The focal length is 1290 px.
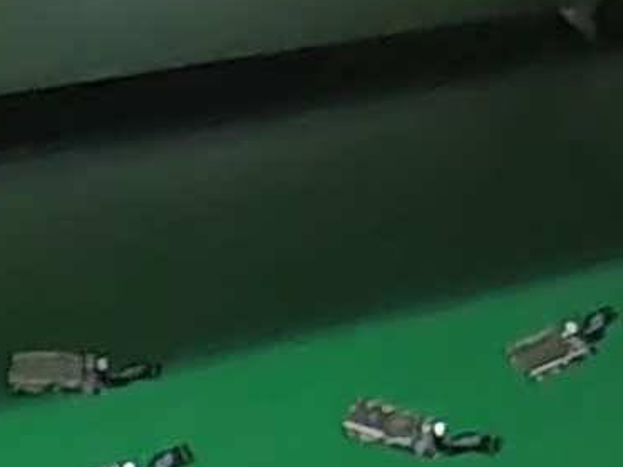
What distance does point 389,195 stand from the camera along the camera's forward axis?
3.077ft

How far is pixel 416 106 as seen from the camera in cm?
91.7

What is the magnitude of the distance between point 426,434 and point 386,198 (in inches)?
17.18

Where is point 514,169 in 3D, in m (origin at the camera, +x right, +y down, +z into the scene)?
(0.149, -0.046, 0.966)

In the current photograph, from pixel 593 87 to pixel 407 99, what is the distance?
14.2 centimetres

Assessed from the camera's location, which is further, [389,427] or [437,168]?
[437,168]

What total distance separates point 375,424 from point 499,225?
0.48 metres

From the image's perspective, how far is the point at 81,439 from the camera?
0.49 m

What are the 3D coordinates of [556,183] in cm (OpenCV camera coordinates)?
(17.8, -3.6, 95.8)

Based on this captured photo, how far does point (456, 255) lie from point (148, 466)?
20.34 inches

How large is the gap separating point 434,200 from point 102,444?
0.50m

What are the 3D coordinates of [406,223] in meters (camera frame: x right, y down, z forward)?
(0.069, -0.007, 0.955)

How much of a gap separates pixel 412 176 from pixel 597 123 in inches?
5.46

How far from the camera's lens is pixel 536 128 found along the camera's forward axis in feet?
3.14

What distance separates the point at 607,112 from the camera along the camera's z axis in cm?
95.2

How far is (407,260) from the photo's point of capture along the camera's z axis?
95.9 centimetres

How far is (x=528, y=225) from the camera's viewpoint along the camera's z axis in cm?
97.1

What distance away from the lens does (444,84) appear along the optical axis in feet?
3.03

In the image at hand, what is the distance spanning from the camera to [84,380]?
1.667 ft

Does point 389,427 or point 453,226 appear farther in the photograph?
point 453,226

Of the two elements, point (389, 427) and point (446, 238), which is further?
point (446, 238)
